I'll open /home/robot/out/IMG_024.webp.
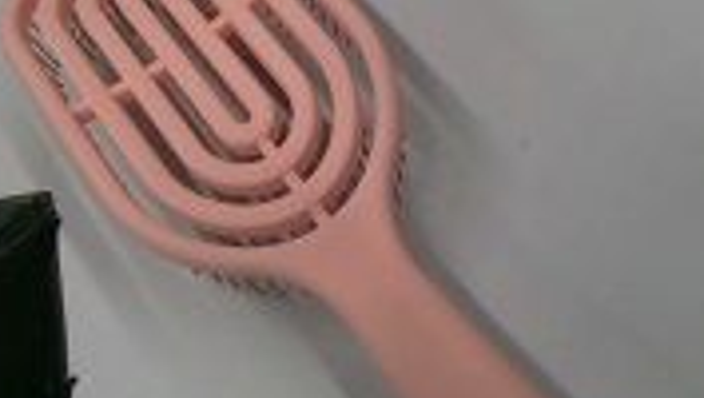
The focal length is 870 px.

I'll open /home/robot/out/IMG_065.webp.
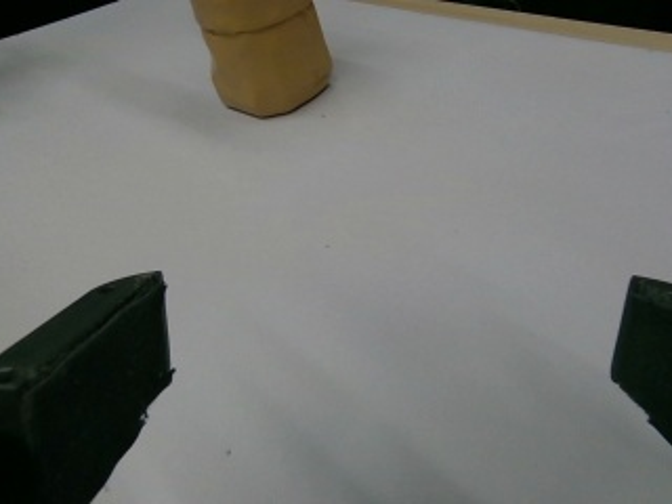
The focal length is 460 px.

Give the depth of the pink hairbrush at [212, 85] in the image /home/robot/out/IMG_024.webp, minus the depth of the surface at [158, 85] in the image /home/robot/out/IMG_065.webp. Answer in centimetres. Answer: -17.6 centimetres.
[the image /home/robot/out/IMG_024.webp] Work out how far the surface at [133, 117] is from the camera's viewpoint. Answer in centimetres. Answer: 20.5 centimetres.
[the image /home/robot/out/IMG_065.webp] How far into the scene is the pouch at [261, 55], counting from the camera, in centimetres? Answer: 28.5 centimetres.
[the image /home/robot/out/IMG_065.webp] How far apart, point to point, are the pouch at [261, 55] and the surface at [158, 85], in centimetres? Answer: 14.1 centimetres.
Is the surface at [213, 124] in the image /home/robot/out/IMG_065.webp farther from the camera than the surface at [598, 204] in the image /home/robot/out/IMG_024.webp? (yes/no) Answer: Yes.
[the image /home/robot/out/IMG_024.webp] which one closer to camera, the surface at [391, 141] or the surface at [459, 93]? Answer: The surface at [391, 141].
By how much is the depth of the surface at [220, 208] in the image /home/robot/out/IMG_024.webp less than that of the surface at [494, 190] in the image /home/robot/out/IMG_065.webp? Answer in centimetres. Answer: 3.3 centimetres.
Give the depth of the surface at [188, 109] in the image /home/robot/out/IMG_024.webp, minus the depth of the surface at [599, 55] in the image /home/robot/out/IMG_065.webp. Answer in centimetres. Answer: -10.9 centimetres.
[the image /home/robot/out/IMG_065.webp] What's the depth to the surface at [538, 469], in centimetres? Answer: 13.3 centimetres.
